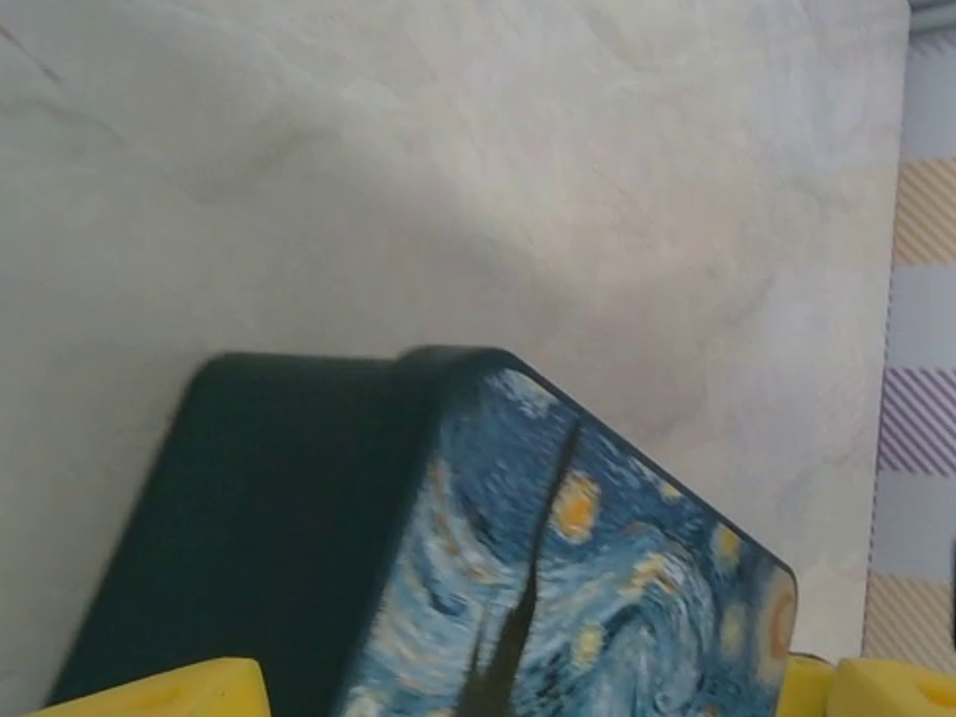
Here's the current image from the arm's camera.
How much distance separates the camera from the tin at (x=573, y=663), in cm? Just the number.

14.0

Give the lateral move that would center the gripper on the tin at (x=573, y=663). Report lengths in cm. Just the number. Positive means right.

0.5

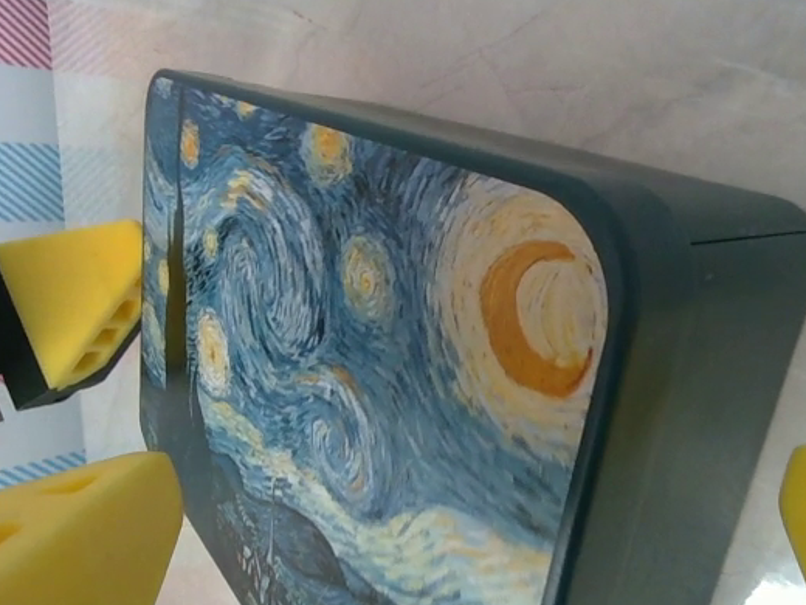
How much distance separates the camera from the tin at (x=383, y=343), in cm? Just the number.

10.1

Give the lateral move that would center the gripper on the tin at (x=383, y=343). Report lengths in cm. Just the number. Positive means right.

-1.6

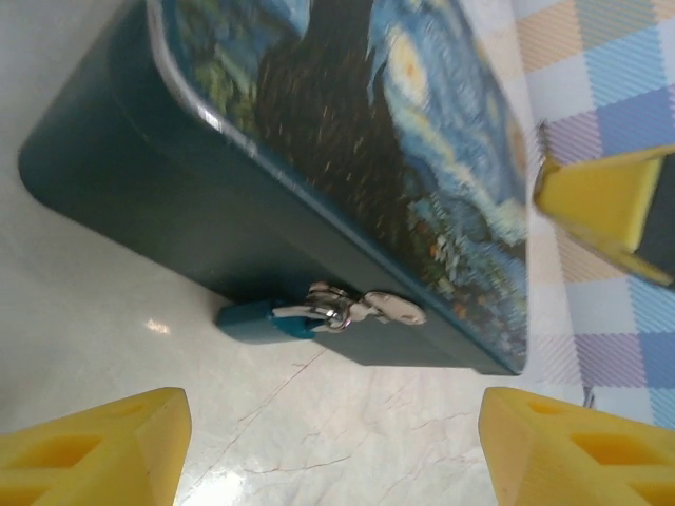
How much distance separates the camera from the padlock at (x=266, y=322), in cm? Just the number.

13.0

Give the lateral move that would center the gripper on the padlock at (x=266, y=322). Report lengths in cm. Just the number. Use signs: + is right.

-2.1

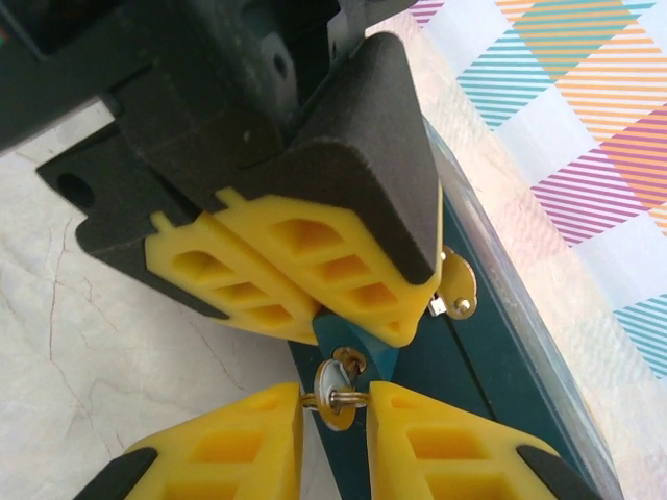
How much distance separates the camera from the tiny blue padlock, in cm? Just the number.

9.4

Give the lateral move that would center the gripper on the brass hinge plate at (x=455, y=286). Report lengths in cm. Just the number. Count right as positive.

3.5

